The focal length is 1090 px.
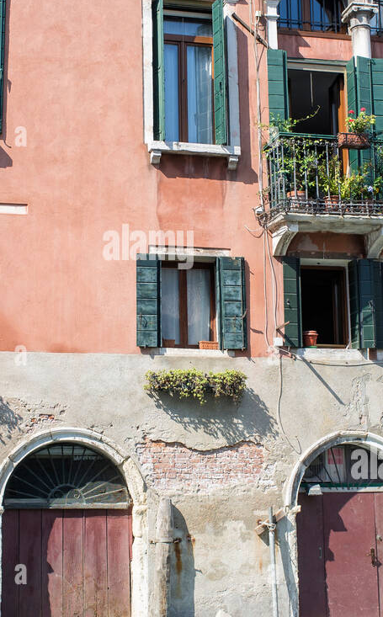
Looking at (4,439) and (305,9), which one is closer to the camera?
(4,439)

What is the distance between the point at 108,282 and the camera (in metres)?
14.0

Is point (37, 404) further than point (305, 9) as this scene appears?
No

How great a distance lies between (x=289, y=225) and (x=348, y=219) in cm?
78

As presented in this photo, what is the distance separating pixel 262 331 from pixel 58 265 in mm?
2833

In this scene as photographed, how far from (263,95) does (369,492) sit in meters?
5.57

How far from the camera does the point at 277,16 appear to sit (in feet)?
50.3

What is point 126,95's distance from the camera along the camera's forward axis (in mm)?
14422

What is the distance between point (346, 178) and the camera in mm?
14429

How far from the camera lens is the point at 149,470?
13.7 metres

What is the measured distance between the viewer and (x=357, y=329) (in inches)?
582

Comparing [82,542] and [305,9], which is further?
[305,9]

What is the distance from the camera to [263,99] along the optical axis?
1499 centimetres

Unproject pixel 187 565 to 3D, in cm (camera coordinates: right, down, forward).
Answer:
(-5, 318, 1355)

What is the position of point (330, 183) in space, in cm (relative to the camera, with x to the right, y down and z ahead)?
(183, -165, 1437)

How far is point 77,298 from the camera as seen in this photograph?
13851mm

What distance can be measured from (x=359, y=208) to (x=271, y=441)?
3.24 meters

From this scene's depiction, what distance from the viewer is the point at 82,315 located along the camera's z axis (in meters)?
13.8

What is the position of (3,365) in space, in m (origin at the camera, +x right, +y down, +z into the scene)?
(-2.32, 0.71, 13.36)

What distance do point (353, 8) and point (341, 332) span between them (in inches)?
181

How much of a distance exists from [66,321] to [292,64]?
5043 millimetres
